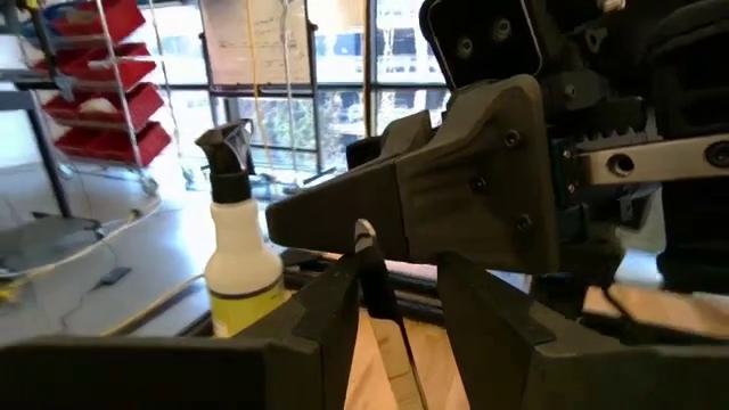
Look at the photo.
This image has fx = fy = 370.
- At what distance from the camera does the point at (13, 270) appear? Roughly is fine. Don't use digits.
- Seven feet
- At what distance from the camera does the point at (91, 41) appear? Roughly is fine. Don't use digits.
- Nine feet
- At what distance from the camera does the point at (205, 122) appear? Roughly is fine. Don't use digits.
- Twelve feet
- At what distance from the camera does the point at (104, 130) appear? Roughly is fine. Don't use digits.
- Eleven feet
